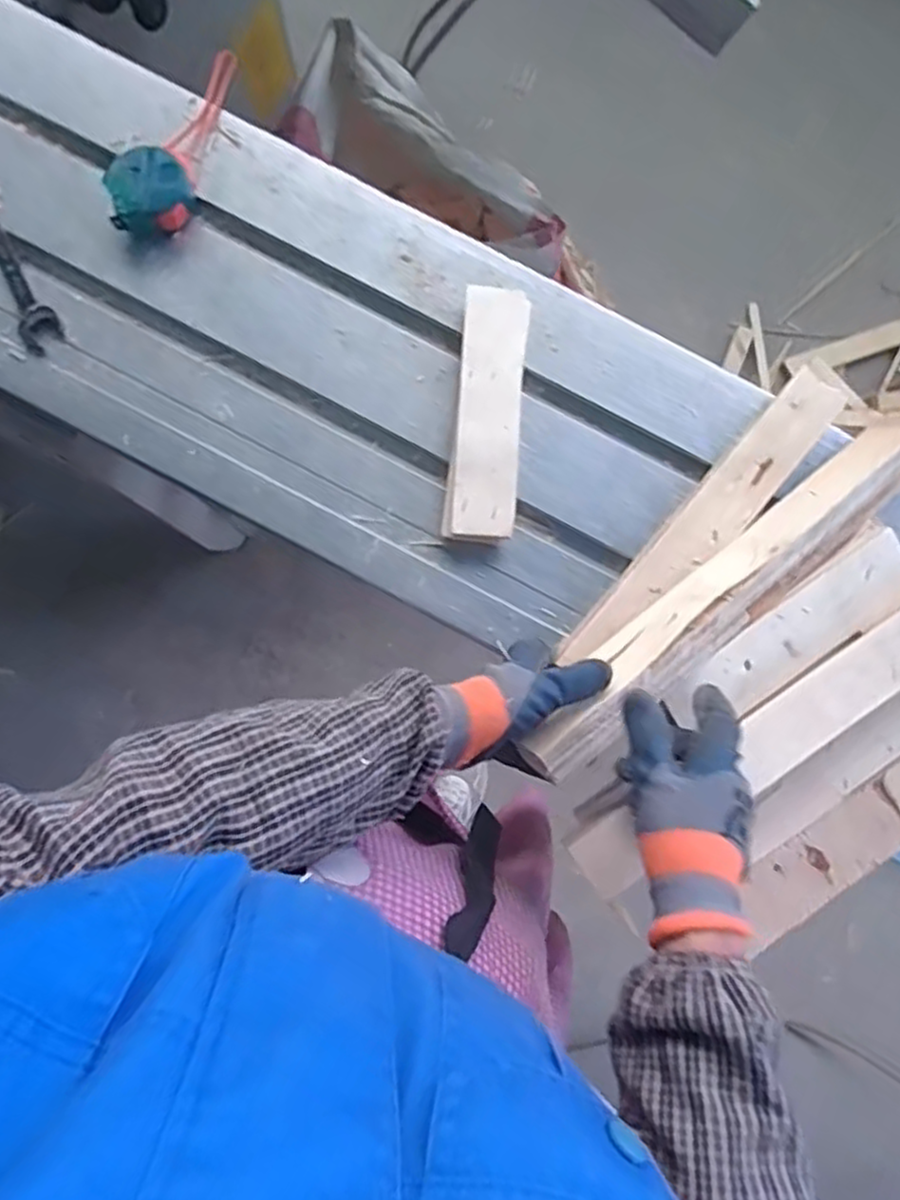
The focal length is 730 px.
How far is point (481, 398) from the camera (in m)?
0.602
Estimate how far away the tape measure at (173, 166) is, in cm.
63.3
